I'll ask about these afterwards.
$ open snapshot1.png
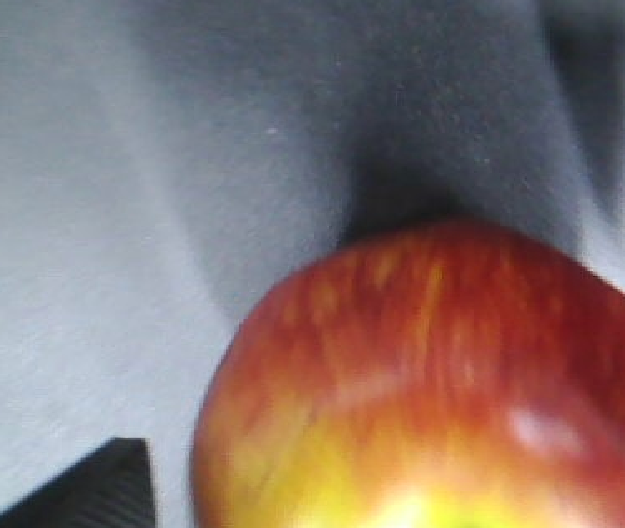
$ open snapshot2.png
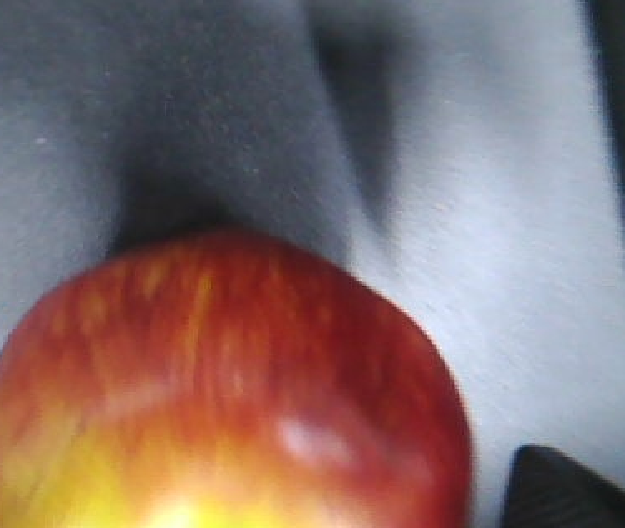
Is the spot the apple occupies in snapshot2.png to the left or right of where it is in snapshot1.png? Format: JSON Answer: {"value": "left"}
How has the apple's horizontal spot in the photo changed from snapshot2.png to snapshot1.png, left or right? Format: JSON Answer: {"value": "right"}
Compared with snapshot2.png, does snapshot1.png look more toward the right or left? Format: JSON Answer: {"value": "left"}
